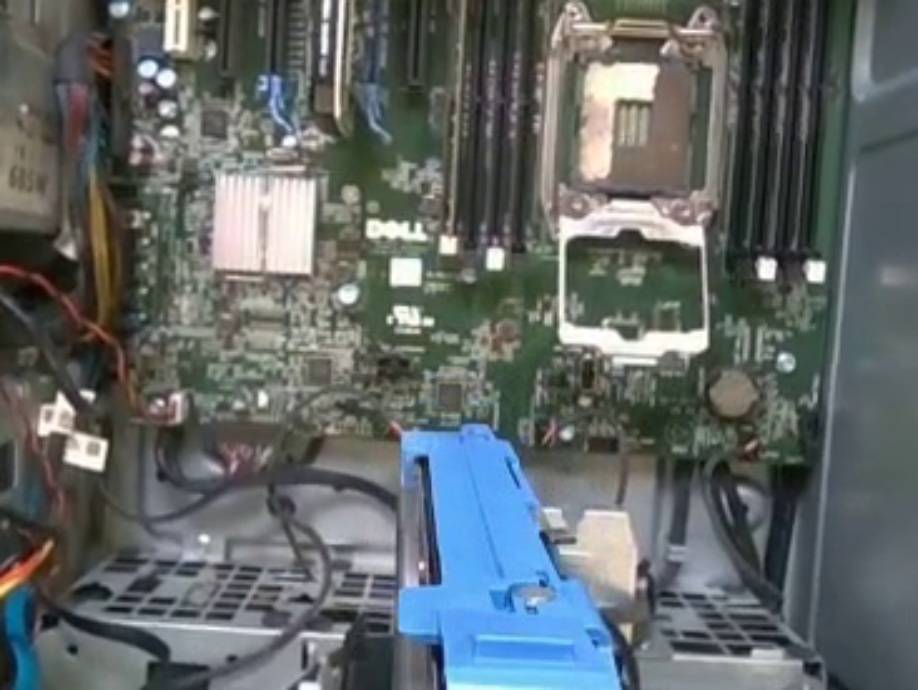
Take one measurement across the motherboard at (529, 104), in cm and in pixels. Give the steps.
Real size ≈ 31.7 cm
Edge pixels: (119, 91), (841, 115)
Size in the image = √((841 − 119)² + (115 − 91)²) = 722 px
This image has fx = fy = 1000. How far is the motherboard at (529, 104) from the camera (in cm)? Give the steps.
Distance from the camera = focal length × real size / size in the image = 1000 × 31.7 / 722 = 43.9 cm
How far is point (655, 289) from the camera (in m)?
0.441
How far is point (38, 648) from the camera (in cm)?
37.6
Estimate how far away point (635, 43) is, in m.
0.431
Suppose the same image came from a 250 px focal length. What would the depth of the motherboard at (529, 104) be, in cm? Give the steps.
Distance from the camera = focal length × real size / size in the image = 250 × 31.7 / 722 = 11.0 cm
